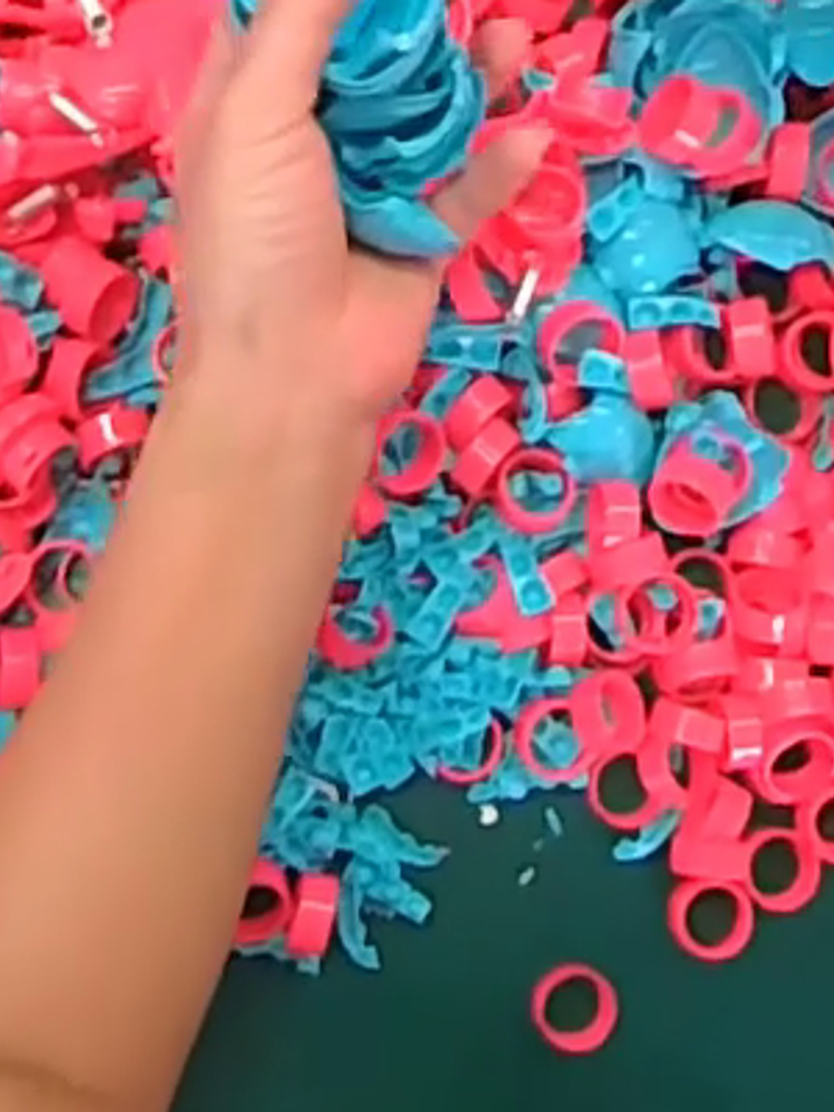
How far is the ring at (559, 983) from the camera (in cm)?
50.6
